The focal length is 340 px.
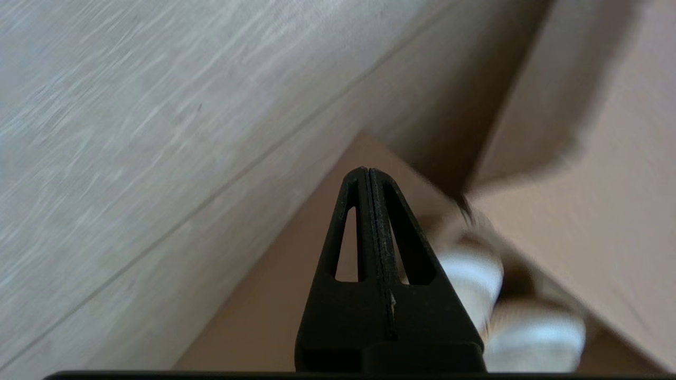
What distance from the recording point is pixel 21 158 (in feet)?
0.644

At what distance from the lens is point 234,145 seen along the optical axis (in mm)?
217

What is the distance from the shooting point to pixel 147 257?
0.237 m

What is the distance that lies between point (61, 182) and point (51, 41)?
80 mm

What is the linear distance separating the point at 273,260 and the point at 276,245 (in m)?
0.011

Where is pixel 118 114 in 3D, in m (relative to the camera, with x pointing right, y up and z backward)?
(-0.126, 0.046, -0.197)

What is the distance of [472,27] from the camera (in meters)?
0.215

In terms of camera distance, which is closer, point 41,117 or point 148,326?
point 41,117

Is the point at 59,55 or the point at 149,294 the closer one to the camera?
the point at 59,55

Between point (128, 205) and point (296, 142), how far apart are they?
11.5cm

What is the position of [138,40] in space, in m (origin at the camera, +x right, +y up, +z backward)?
(-0.108, 0.084, -0.184)

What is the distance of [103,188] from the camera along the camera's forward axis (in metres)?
0.212

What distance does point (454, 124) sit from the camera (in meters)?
0.241

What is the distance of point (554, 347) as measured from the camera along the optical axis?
20.9 cm

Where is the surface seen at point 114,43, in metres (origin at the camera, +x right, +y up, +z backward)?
(-0.119, 0.081, -0.183)

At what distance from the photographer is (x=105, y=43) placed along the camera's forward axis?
182 millimetres

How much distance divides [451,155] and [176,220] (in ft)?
0.651

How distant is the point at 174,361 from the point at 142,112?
0.199 metres

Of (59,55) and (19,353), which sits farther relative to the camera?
(19,353)

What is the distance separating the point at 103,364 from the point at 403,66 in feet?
1.032

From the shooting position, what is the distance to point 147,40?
0.185m
